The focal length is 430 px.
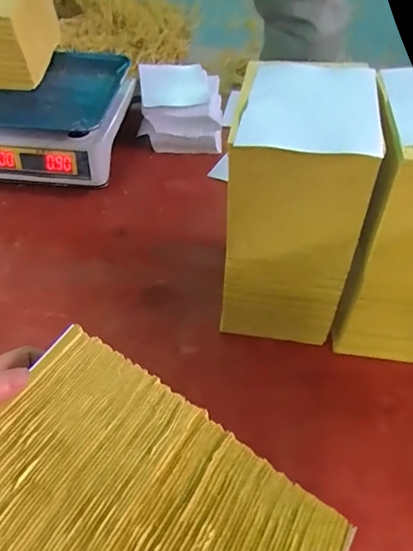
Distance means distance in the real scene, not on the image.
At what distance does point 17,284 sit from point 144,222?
19.5cm

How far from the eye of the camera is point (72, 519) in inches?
10.25

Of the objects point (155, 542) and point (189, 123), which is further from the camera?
point (189, 123)

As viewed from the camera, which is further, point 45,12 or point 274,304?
point 45,12

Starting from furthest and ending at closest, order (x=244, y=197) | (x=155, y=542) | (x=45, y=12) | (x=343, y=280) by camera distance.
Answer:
(x=45, y=12) > (x=343, y=280) > (x=244, y=197) > (x=155, y=542)

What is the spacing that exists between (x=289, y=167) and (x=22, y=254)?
0.39 m

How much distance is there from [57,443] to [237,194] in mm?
234

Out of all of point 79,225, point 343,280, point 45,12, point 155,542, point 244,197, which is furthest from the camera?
point 45,12

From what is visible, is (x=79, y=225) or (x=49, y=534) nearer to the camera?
(x=49, y=534)

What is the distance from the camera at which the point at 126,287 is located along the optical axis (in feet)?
1.75

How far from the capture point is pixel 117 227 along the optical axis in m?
0.62

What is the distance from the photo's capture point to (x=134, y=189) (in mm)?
675

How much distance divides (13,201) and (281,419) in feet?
1.62

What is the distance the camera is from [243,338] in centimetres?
48.9

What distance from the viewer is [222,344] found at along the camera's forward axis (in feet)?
1.59

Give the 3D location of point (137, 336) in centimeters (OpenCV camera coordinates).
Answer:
(-7.9, 7.0, 48.6)

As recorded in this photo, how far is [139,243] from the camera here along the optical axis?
0.60 m

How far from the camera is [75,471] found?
279 mm

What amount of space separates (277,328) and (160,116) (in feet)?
1.40

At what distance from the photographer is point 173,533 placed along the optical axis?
0.844ft

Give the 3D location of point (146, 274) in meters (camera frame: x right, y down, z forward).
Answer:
(-0.078, -0.001, 0.559)

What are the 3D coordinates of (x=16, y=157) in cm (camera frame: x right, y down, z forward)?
(-27.8, -17.3, 62.7)

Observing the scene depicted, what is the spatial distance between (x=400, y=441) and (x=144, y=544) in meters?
0.27
